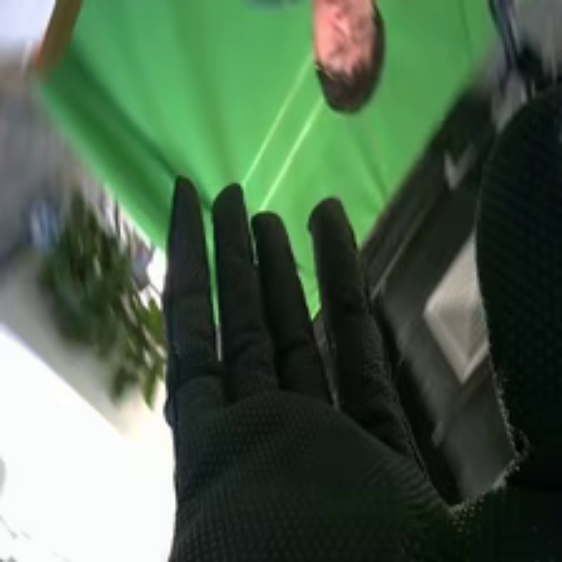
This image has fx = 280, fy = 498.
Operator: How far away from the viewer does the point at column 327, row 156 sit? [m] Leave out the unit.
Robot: 1.36
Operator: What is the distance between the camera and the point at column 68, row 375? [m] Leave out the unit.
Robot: 2.29
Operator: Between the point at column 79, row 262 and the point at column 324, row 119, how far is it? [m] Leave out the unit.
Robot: 2.21
